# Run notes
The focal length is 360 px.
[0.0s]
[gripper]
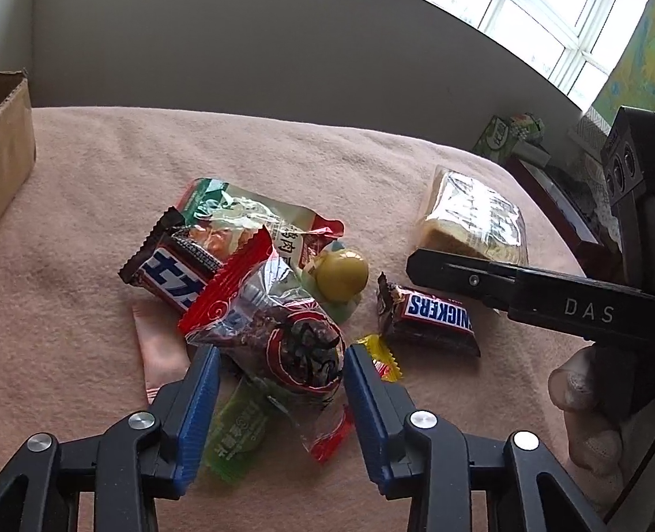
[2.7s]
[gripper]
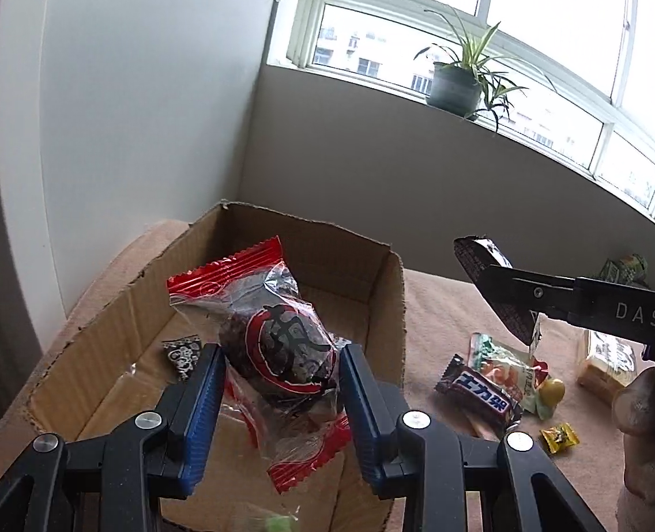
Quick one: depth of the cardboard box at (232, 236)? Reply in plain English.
The distance between the lens and the cardboard box at (232, 236) is 33 cm.
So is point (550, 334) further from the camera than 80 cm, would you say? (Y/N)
N.
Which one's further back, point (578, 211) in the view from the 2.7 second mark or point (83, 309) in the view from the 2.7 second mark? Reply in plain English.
Of point (578, 211) in the view from the 2.7 second mark and point (83, 309) in the view from the 2.7 second mark, the more remote from the camera is point (578, 211) in the view from the 2.7 second mark.
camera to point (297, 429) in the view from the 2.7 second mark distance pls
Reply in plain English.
Measured from the camera, point (297, 429) in the view from the 2.7 second mark is 11 cm away.
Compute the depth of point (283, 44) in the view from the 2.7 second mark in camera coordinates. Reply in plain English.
The picture puts point (283, 44) in the view from the 2.7 second mark at a depth of 78 cm.
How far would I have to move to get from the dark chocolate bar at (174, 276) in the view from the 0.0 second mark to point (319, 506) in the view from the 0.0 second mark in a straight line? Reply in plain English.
Going straight from the dark chocolate bar at (174, 276) in the view from the 0.0 second mark to point (319, 506) in the view from the 0.0 second mark covers 12 cm.
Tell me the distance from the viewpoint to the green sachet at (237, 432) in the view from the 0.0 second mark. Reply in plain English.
The camera is separated from the green sachet at (237, 432) in the view from the 0.0 second mark by 12 cm.
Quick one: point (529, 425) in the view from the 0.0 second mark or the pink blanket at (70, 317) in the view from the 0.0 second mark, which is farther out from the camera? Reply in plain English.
From the camera's viewpoint, the farther of the pink blanket at (70, 317) in the view from the 0.0 second mark and point (529, 425) in the view from the 0.0 second mark is point (529, 425) in the view from the 0.0 second mark.
